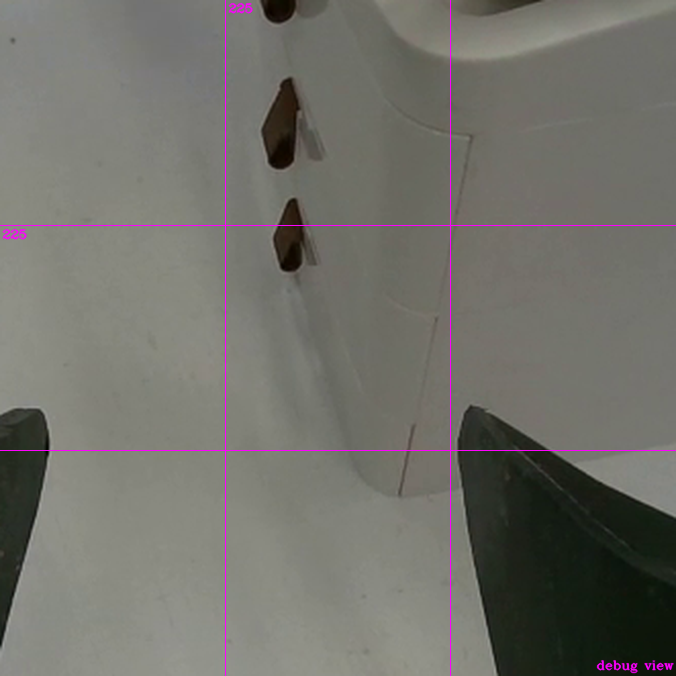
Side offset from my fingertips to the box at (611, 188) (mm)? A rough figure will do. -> Right by 97 mm.
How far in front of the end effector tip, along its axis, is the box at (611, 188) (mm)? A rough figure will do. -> 92 mm.
